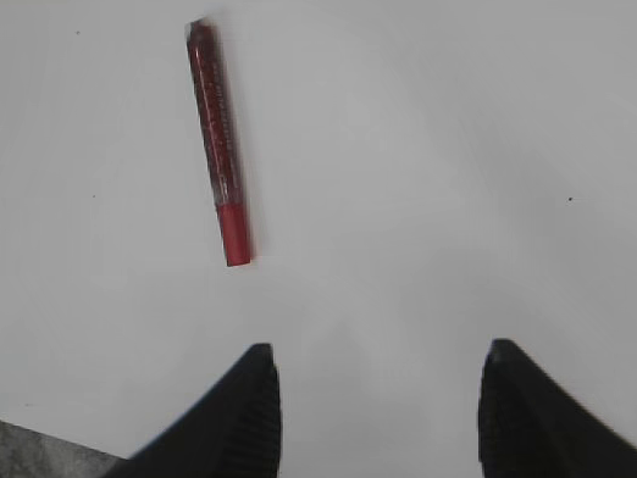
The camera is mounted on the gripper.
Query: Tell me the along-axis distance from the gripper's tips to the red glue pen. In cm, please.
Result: 20.5cm.
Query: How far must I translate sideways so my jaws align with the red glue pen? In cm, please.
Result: 7.7cm to the left.
